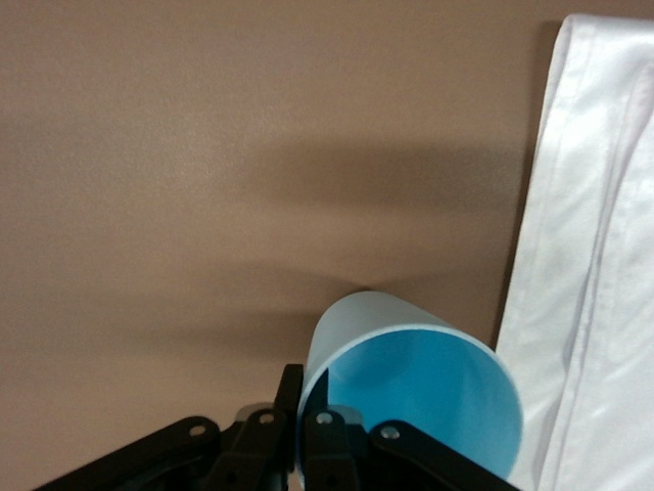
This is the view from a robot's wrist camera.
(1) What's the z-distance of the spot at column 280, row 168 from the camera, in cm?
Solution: about 19.9 centimetres
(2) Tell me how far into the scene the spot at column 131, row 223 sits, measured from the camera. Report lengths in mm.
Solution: about 202 millimetres
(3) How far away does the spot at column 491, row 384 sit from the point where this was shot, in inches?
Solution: about 6.0 inches
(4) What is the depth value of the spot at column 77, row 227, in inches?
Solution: about 7.9 inches
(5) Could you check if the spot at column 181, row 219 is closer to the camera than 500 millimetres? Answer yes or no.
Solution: yes
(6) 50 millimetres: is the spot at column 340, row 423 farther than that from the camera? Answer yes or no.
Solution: yes
